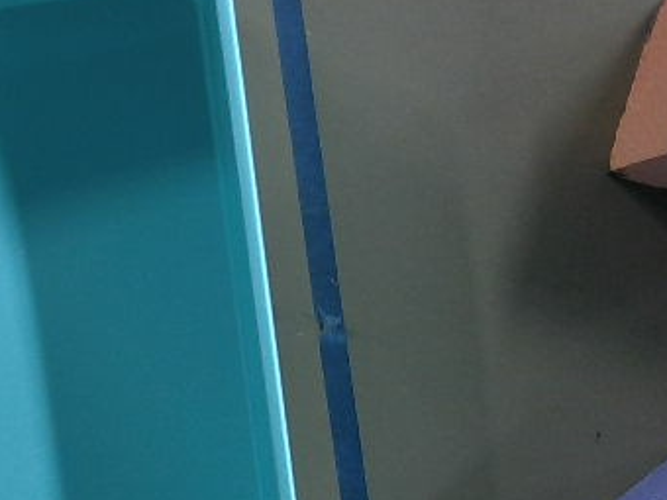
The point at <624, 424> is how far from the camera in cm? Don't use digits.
thirty-four centimetres
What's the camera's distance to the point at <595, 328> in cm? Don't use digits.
thirty-four centimetres
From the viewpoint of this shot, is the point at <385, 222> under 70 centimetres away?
yep
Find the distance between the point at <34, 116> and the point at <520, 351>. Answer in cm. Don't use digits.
nineteen centimetres
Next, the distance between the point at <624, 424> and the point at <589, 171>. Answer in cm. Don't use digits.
nine centimetres
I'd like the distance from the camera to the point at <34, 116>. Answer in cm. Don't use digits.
thirty-two centimetres
